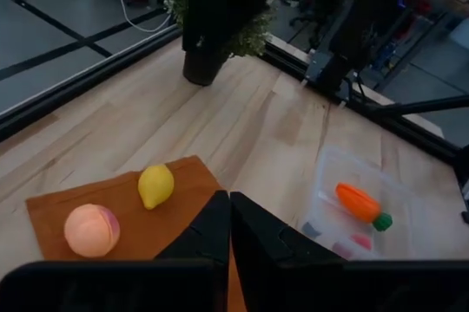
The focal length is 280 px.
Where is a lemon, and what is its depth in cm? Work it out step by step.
Pixel: (156, 177)
Opposite edges: (147, 167), (163, 201)
Size in pixels = sqrt((163 - 147)^2 + (201 - 167)^2) = 38 px
Actual size: about 4.6 cm
Depth = focal length * actual size / size in pixels = 280 * 4.6 / 38 = 33.9 cm
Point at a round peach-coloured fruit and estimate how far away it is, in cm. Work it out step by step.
Pixel: (91, 228)
Opposite edges: (64, 230), (119, 230)
Size in pixels = 119 - 64 = 55 px
Actual size: about 5.1 cm
Depth = focal length * actual size / size in pixels = 280 * 5.1 / 55 = 26.0 cm
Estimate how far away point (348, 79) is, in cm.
71.6
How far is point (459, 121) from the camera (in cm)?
311.3
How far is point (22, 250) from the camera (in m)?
0.276
